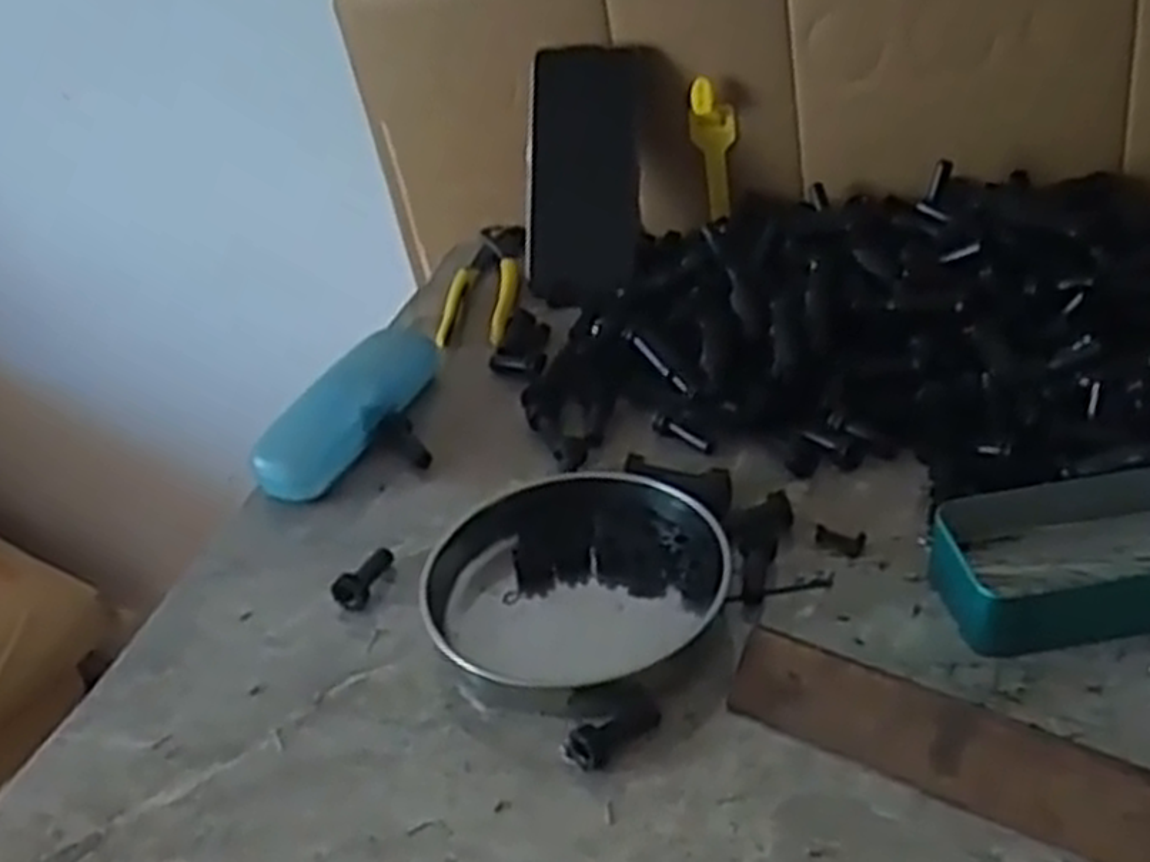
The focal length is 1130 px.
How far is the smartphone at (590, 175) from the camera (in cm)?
78.7
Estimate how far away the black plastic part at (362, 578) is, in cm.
56.1
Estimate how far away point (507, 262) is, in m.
0.791
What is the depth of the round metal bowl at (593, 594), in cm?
53.0
